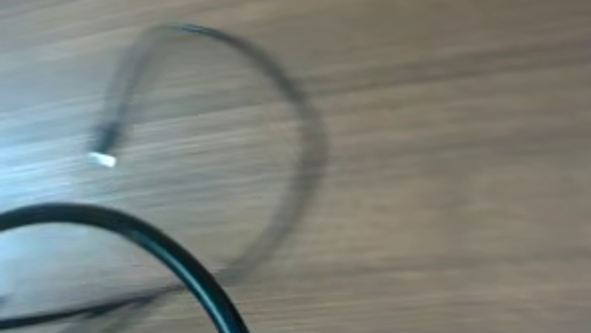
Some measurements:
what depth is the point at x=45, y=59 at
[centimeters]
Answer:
Looks like 41.4 centimeters.
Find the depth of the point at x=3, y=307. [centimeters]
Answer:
Around 38.8 centimeters.
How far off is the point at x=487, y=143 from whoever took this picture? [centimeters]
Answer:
It's 35.1 centimeters away.
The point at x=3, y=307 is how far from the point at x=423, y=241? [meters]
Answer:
Approximately 0.253 meters.
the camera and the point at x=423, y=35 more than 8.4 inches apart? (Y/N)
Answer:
Y
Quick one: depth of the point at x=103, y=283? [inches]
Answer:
Maybe 14.9 inches.
